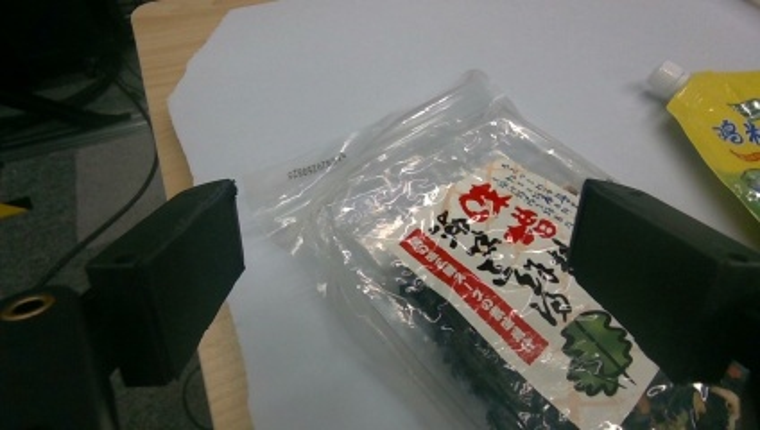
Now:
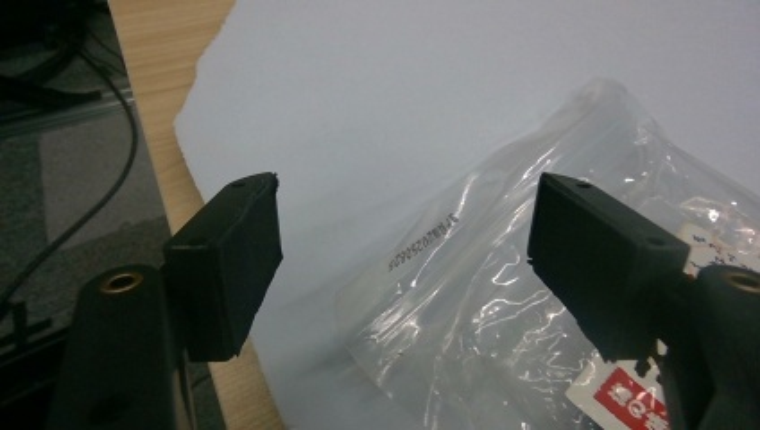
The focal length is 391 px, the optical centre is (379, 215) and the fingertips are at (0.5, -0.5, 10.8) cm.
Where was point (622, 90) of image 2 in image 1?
[484, 76]
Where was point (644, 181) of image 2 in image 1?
[481, 135]
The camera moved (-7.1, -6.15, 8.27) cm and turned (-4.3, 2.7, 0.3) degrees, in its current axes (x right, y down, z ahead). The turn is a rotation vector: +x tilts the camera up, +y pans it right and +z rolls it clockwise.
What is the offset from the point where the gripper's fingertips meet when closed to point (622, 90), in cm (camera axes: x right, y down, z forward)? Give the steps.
In image 1: (484, 76)
Lens distortion: small
Corrected for the turn = (484, 76) rotated by (4.3, -2.7, -0.3) degrees = (467, 43)
Parallax in x = 467 − 622 = -155 px
Pixels from centre = 467 − 379 = 88 px
Depth = (focal length × move right − pixels from centre × move ahead) / parallax = (391 × (-7.1) − 88 × 8.27) / (-155) = (-2776.1 − 727.76) / (-155) = -3503.86 / (-155) = 22.6 cm
Right of the camera ≈ 14.2 cm
Down from the camera ≈ -7.3 cm
From the fingertips = (right, down, depth) − fingertips = (14.2, -7.3, 22.6) − (0.5, -0.5, 10.8) = (13.7, -6.8, 11.8) cm
Between the fingers? no
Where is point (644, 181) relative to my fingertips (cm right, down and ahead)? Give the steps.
In image 1: (481, 135)
Lens distortion: small
Corrected for the turn = (481, 135) rotated by (4.3, -2.7, -0.3) degrees = (463, 104)
Parallax in x = 463 − 644 = -181 px
Pixels from centre = 463 − 379 = 84 px
Depth = (focal length × move right − pixels from centre × move ahead) / parallax = (391 × (-7.1) − 84 × 8.27) / (-181) = (-2776.1 − 694.68) / (-181) = -3470.78 / (-181) = 19.2 cm
Right of the camera = (x − centre x) × depth / focal length = (644 − 379) × 19.2 / 391 = 13.0 cm
Down from the camera = (y − centre y) × depth / focal length = (181 − 215) × 19.2 / 391 = -1.7 cm
From the fingertips = (right, down, depth) − fingertips = (13.0, -1.7, 19.2) − (0.5, -0.5, 10.8) = (12.5, -1.2, 8.4) cm
Between the fingers? no
